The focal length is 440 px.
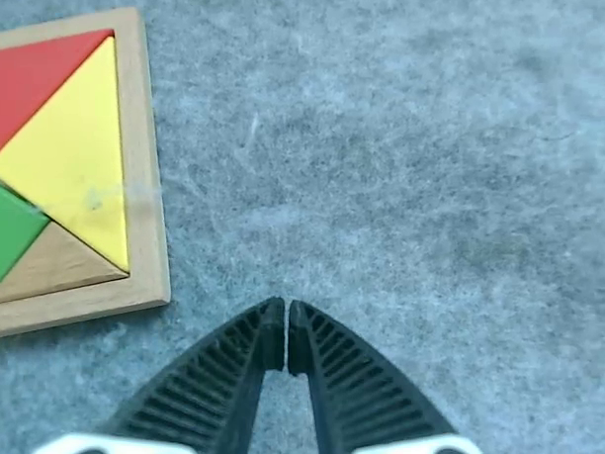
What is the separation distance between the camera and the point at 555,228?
14.7 centimetres

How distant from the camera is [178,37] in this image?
18.2 cm

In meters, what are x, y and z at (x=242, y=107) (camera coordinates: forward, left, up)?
(0.169, 0.023, 0.045)

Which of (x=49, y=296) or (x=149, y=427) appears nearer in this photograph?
(x=149, y=427)

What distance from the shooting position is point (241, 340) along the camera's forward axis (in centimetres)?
11.1

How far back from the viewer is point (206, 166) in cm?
16.3

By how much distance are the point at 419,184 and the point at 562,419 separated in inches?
3.32

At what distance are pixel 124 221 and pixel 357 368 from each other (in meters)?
0.096

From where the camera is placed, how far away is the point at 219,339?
0.354 feet

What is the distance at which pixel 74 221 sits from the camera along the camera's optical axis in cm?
15.3

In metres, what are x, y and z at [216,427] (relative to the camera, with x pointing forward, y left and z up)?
(0.083, 0.016, -0.037)

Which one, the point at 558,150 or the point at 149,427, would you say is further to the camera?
the point at 558,150

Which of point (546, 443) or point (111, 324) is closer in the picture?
point (546, 443)

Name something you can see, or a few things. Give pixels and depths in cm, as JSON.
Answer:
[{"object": "tan triangle", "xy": [53, 269], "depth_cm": 14.8}]

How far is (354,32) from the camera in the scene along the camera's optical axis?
0.175 meters

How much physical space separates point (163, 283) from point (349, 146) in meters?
0.079

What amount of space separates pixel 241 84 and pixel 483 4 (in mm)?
100

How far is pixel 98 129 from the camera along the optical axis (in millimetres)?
163
